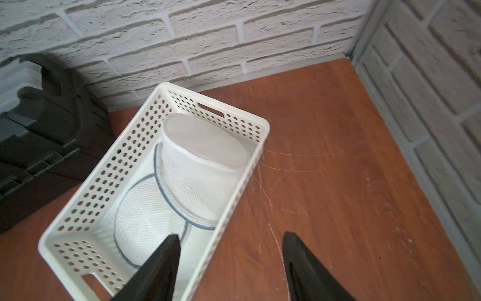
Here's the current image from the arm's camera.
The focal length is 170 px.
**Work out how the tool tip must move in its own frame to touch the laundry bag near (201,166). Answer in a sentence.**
The gripper should go 2.0 inches left, 2.1 inches down and 6.3 inches forward.

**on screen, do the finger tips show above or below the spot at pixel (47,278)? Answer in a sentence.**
In the frame, the finger tips are above the spot at pixel (47,278).

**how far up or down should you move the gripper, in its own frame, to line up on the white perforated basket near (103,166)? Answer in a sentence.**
Shift 3.2 inches down.

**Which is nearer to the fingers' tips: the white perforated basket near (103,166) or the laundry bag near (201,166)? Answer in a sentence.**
The laundry bag is nearer.

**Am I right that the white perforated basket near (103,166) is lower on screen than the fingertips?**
No.

